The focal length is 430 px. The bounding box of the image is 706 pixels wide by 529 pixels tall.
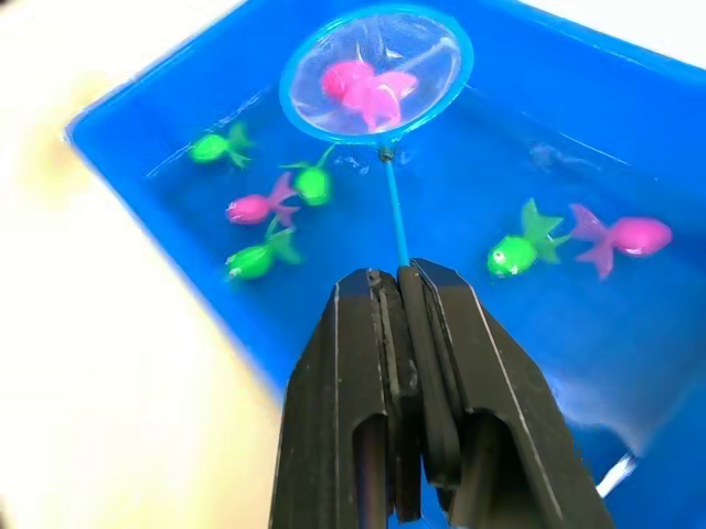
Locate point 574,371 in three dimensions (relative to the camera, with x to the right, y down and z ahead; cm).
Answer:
(9.0, 4.5, 17.5)

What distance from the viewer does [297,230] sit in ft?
0.742

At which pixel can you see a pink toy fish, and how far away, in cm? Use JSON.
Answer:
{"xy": [364, 88], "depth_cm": 16.8}

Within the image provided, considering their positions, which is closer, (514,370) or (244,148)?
(514,370)

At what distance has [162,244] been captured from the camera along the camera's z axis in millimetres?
185

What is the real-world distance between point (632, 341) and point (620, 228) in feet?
0.161

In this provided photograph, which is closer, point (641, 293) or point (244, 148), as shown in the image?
point (641, 293)

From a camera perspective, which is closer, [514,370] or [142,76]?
[514,370]

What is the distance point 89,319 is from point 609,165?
0.290 m

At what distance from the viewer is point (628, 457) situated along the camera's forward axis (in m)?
0.157

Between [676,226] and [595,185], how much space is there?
3.8cm

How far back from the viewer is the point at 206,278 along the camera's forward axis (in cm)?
17.6

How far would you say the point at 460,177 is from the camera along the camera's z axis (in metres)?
0.223

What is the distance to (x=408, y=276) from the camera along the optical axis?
3.10 inches

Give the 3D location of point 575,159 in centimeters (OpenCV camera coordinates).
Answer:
(10.9, -5.0, 21.0)

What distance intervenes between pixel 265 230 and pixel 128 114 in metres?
0.096

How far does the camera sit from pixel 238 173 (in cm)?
25.0

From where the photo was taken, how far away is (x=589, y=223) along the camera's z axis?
0.197 m
